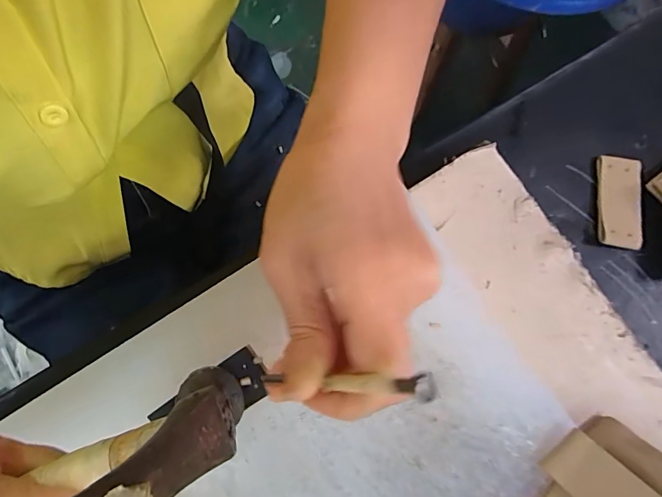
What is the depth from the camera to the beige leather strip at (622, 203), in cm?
28.3
